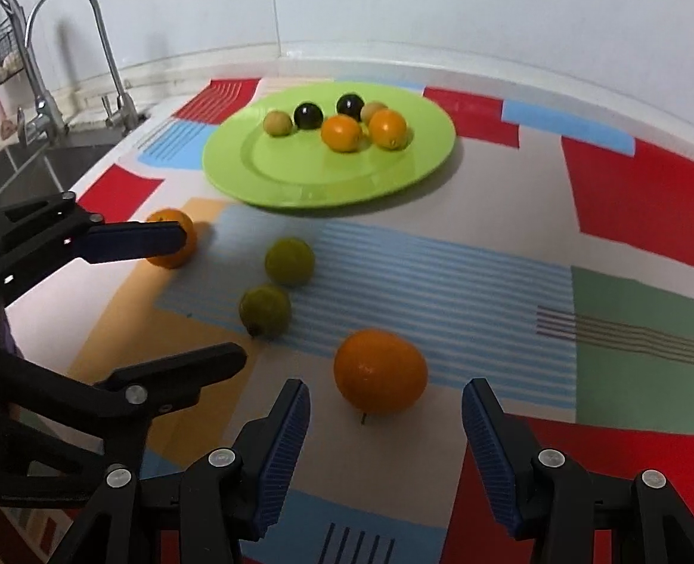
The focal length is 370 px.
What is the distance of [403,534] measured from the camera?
12.7 cm

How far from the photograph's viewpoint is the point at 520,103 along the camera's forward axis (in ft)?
1.07

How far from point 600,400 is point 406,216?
170 millimetres

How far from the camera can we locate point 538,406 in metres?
0.16

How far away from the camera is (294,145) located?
312 mm

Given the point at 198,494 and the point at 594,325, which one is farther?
the point at 594,325

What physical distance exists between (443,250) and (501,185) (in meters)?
0.09

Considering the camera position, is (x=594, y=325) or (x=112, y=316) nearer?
(x=594, y=325)

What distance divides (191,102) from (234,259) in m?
0.30

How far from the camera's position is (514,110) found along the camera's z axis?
12.80 inches

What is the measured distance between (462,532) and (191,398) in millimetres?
123

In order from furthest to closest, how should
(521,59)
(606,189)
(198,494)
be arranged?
(521,59) > (606,189) > (198,494)

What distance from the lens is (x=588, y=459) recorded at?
134 millimetres

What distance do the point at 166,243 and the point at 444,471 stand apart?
0.17 metres

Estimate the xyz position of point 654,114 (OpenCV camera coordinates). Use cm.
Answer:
(33.5, -19.2, 26.9)

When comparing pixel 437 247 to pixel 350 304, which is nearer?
pixel 350 304

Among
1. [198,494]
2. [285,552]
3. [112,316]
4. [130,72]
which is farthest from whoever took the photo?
[130,72]

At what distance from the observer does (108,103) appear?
381 mm

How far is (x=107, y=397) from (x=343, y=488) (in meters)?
0.10

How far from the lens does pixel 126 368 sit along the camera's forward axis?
105mm

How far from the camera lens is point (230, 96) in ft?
1.33

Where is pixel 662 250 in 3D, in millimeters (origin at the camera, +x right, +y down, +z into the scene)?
(249, -27, 213)

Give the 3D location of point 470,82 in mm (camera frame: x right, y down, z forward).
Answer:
(127, -215, 335)
